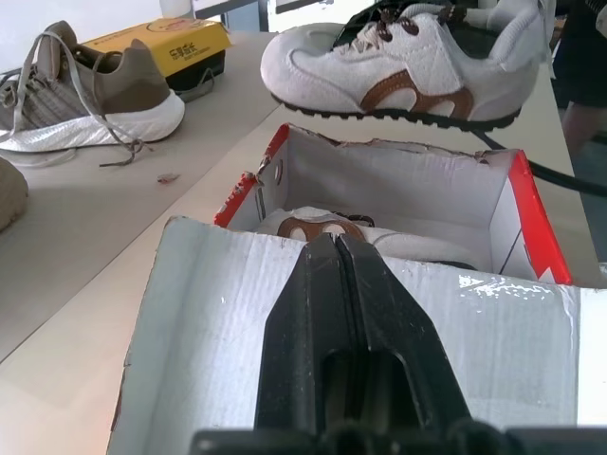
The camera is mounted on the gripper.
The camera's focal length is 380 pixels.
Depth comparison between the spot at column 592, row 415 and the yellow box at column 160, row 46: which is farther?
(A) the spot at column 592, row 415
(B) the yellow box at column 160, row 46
(B)
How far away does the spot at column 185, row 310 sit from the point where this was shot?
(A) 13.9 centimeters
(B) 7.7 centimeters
(A)
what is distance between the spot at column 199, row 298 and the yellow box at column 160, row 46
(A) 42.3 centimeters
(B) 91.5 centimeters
(A)
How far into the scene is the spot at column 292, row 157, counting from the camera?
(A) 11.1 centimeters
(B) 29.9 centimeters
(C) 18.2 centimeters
(B)
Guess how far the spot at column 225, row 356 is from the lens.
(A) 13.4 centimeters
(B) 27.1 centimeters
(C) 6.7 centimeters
(A)
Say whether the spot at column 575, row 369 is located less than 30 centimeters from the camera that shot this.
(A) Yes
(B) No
(A)
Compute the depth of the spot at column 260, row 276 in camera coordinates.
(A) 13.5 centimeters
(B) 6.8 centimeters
(A)
